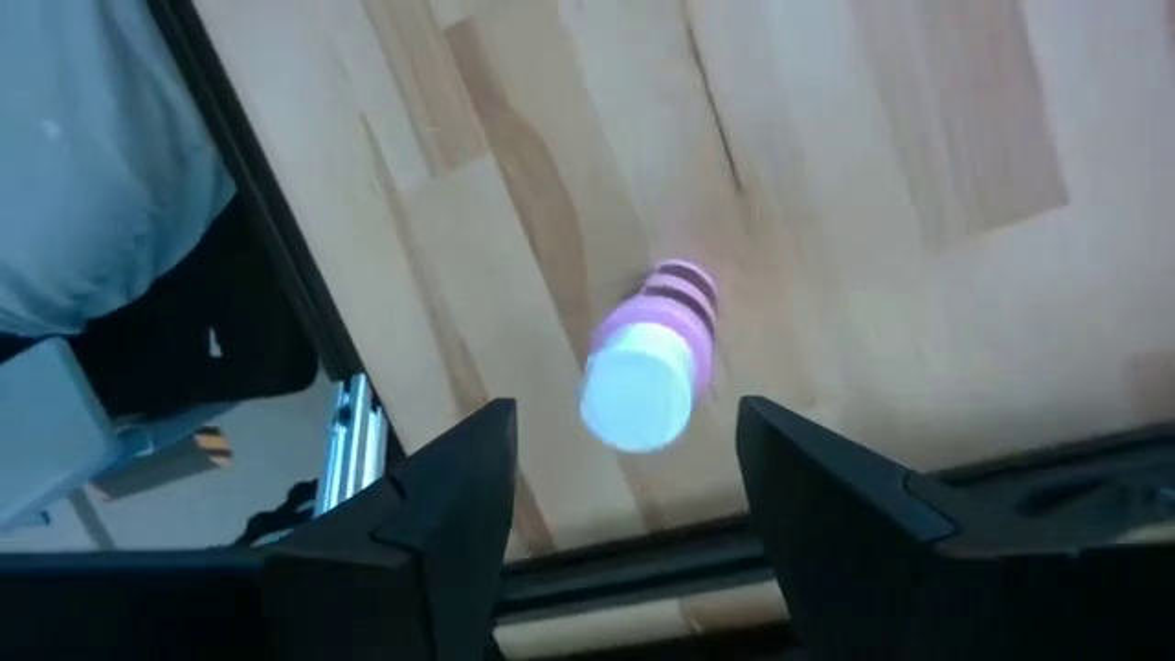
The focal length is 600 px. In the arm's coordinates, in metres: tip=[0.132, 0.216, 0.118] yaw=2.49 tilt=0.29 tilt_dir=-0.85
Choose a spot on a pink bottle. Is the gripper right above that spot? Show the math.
Pink bottle: at (650, 364)
Where the gripper would land: (668, 367)
Error right in the image: about -0.004 m
Error up in the image: about 0.001 m
Image right, in the arm's axes = (cos(yaw), sin(yaw)) = (cos(2.49), sin(2.49)) = (-0.795, 0.606)
Image up, in the arm's axes = (-sin(yaw), cos(yaw)) = (-0.606, -0.795)
Move = error right * image right + error up * image up = -0.004 * (-0.795, 0.606) + 0.001 * (-0.606, -0.795) = (0.003, -0.003) m
New position = tip + move = (0.132, 0.216) + (0.003, -0.003) = (0.135, 0.213) m
Length of the move = sqrt(0.003^2 + (-0.003)^2) = 0.004 m
Lined up (within 0.02 m)? 0.004 < 0.02, so yes
